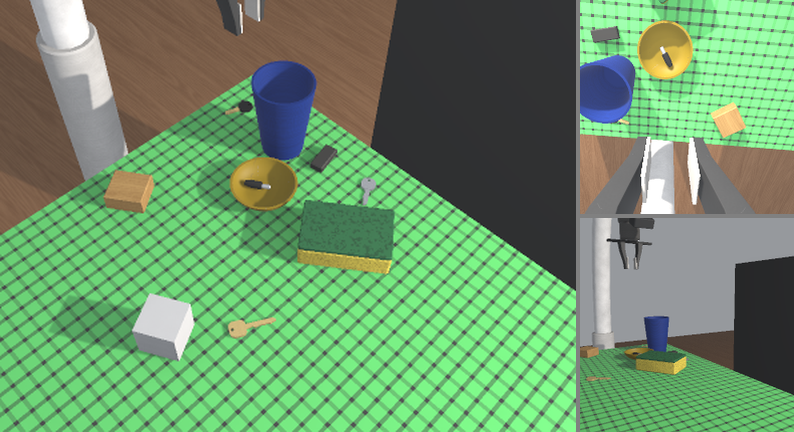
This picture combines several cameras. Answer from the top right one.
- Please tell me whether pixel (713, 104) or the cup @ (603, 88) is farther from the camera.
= pixel (713, 104)
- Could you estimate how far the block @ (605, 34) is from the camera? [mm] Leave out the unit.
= 319
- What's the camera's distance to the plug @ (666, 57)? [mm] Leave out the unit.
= 337
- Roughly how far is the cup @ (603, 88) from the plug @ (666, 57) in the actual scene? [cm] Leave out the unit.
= 11.4
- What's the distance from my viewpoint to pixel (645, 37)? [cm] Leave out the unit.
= 32.5
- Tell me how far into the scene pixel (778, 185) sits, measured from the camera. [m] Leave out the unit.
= 1.655
